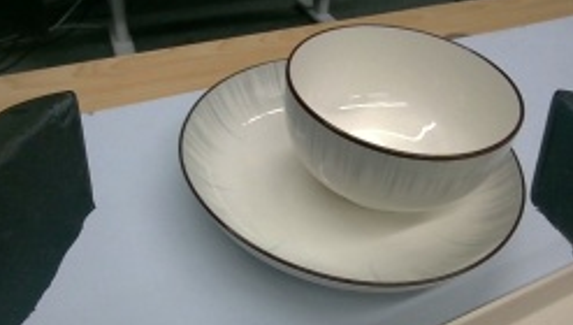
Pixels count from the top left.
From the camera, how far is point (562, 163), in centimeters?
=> 8.6 centimeters
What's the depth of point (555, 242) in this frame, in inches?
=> 10.6 inches
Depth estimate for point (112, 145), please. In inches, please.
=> 11.9 inches
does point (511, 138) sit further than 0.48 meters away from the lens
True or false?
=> false
